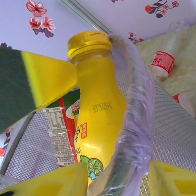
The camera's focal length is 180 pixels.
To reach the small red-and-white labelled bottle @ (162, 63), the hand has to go right.
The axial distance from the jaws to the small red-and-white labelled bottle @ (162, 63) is 41.2 centimeters.
